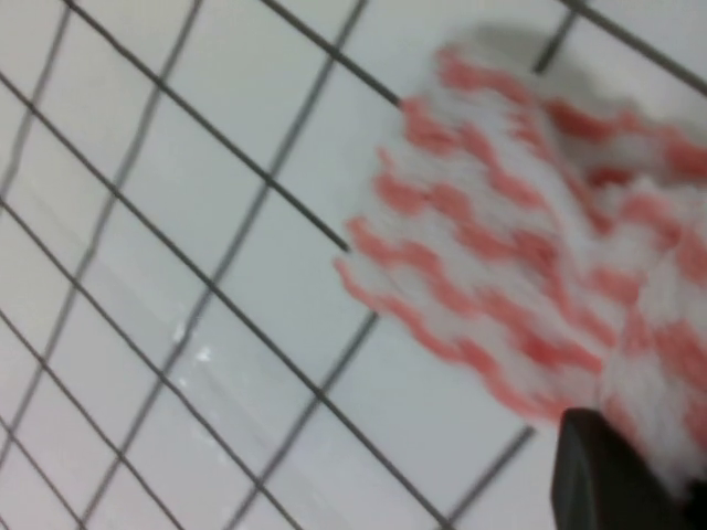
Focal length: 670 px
pixel [667, 218] depth	132mm
lens-to-pixel [354, 23] distance	158mm
camera depth of pixel [246, 331]	188mm
closer to camera (pixel [156, 445] vs pixel [375, 171])	pixel [375, 171]
distance camera to pixel [159, 243]	196mm
